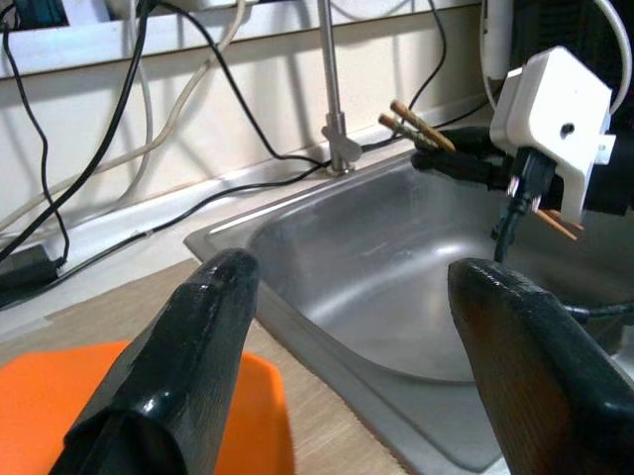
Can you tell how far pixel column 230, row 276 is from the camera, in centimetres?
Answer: approx. 8.4 cm
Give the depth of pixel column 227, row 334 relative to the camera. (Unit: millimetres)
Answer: approx. 76 mm
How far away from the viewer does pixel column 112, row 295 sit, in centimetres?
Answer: approx. 38.8 cm
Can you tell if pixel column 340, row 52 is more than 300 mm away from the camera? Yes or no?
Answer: yes
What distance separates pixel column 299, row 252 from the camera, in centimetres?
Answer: approx. 54.3 cm
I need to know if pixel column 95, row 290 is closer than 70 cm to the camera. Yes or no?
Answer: yes
